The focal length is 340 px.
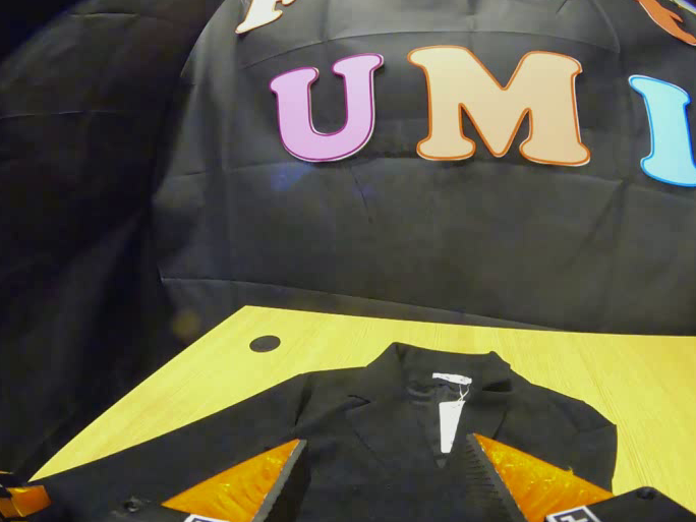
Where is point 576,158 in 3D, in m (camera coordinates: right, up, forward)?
(0.446, 0.269, 0.544)

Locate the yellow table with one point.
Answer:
[680, 418]

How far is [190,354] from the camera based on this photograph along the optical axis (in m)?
0.494

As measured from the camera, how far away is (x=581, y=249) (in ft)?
1.892

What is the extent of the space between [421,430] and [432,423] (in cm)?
1.8

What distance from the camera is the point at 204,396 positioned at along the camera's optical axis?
0.379 metres

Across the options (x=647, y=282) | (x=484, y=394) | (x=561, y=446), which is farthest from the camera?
(x=647, y=282)

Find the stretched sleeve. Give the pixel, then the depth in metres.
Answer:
(171, 461), 0.256 metres

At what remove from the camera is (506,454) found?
0.102 meters

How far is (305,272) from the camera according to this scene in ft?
2.825

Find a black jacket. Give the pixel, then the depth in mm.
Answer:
(386, 501), 208 mm

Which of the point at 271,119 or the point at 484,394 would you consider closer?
the point at 484,394

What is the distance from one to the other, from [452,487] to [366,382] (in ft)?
0.654

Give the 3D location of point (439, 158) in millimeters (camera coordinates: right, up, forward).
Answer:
(184, 256, 669)

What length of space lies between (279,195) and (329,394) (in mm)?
611

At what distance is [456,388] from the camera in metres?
0.372

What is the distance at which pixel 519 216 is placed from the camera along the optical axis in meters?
0.626

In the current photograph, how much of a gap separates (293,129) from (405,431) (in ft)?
2.528

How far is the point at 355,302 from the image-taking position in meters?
0.826

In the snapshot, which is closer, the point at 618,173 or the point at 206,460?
the point at 206,460
